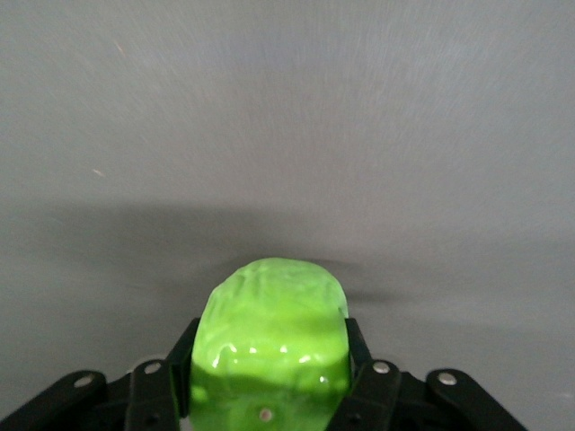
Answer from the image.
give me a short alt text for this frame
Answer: Glossy lime-green lump between black gripper parts, plain grey surface behind
Is the surface at column 455, row 221 at a shallower depth than the bright green textured apple at column 270, row 341? (yes/no)
Answer: no
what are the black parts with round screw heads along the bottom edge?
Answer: gripper linkages or jaws
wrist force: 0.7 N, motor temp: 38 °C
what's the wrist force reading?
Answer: 0.7 N
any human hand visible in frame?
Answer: No, there's no hand in view.
